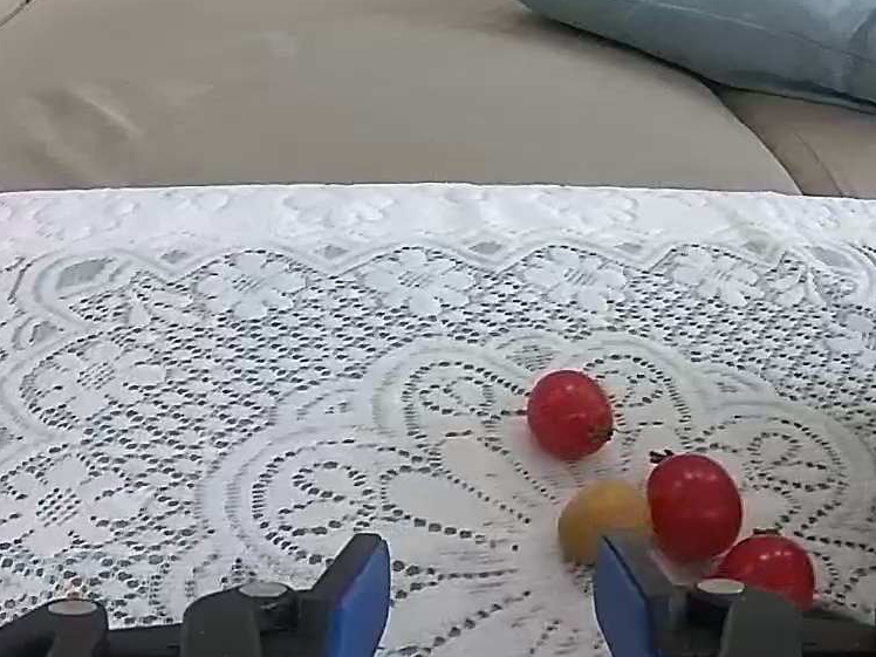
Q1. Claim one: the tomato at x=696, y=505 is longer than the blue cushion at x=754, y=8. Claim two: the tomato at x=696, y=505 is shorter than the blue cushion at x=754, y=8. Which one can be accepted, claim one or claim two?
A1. claim two

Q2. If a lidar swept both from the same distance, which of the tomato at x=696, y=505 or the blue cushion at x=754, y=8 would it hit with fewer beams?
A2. the tomato

